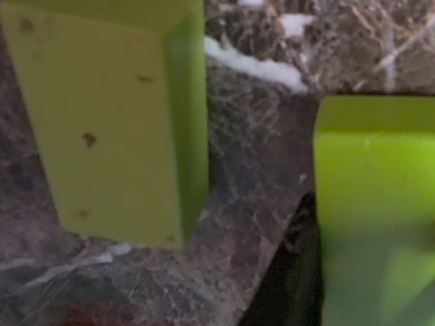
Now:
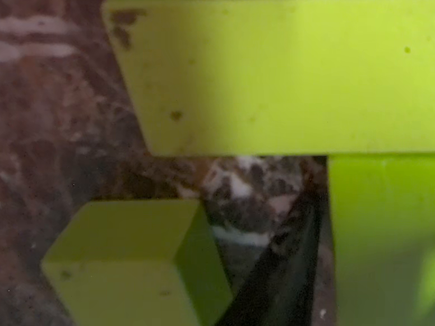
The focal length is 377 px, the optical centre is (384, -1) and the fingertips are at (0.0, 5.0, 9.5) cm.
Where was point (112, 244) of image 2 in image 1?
[90, 6]
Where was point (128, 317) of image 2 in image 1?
[90, 107]
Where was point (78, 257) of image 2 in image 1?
[46, 6]
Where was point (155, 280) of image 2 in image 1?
[137, 57]
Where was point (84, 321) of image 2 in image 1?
[36, 101]
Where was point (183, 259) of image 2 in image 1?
[170, 50]
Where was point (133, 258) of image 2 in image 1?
[115, 23]
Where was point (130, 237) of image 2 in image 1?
[114, 5]
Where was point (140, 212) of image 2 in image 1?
out of view
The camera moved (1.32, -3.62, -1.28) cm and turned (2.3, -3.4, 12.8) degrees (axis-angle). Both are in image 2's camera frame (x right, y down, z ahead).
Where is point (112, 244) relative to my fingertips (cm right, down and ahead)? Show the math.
In image 1: (90, 6)
Lens distortion: small, but non-square pixels can throw off triangulation
Depth by eye: about 8.5 cm
Right of the camera: about -6.1 cm
Down from the camera: about 5.2 cm
Offset = (right, down, depth) - fingertips = (-6.1, 5.2, 8.5) - (0.0, 5.0, 9.5) = (-6.1, 0.2, -1.0) cm
Between the fingers? no
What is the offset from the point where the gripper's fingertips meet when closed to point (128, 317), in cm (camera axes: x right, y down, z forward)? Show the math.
In image 1: (90, 107)
Lens distortion: small, but non-square pixels can throw off triangulation
Depth by eye: about 9.1 cm
Right of the camera: about -6.2 cm
Down from the camera: about 7.2 cm
Offset = (right, down, depth) - fingertips = (-6.2, 7.2, 9.1) - (0.0, 5.0, 9.5) = (-6.2, 2.2, -0.4) cm
Between the fingers? no
